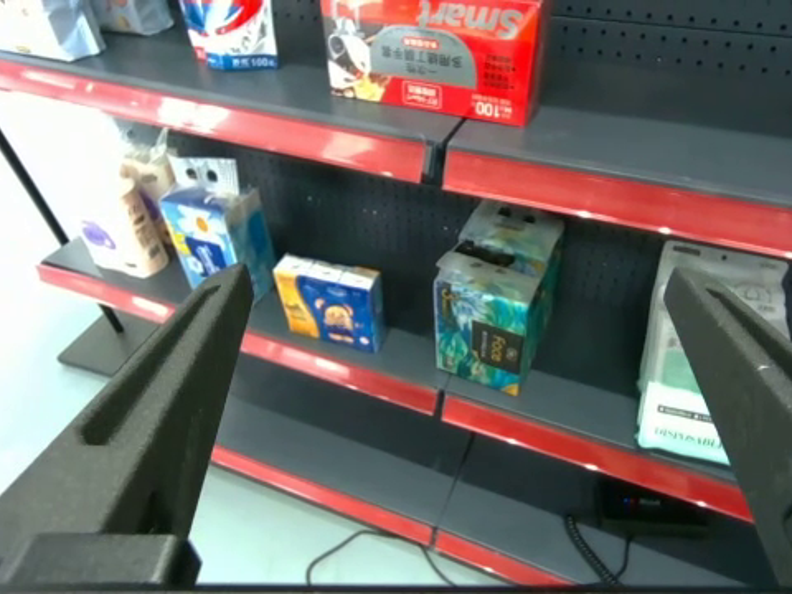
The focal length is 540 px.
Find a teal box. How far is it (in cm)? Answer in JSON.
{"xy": [218, 230], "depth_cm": 81.7}
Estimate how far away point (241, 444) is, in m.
1.12
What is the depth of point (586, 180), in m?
0.50
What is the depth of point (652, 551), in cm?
98.5
